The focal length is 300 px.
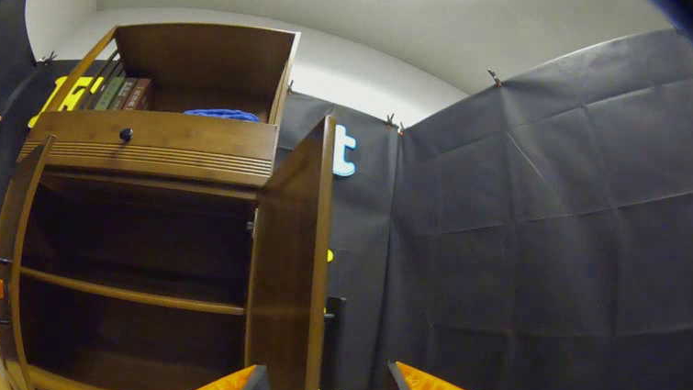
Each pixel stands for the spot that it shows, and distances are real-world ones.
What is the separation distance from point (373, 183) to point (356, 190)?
9.9 centimetres

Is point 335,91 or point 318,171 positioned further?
point 335,91

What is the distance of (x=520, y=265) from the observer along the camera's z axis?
0.666m

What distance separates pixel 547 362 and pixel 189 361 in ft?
2.954

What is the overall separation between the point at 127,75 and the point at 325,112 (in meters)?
0.912

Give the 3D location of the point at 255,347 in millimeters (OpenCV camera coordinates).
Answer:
(-123, 232, 336)

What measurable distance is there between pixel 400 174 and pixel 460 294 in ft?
2.389

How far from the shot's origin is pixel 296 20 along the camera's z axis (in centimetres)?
227.1

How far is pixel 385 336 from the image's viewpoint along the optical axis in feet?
3.323

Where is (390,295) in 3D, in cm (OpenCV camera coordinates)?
(18.0, 44.4, 109.5)

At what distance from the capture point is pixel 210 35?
2.212ft

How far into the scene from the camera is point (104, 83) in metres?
0.628

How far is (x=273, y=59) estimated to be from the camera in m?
0.805

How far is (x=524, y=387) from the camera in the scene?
466 millimetres

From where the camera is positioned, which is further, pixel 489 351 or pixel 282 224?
pixel 489 351

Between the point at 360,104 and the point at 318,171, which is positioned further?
the point at 360,104

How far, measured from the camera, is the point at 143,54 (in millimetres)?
673
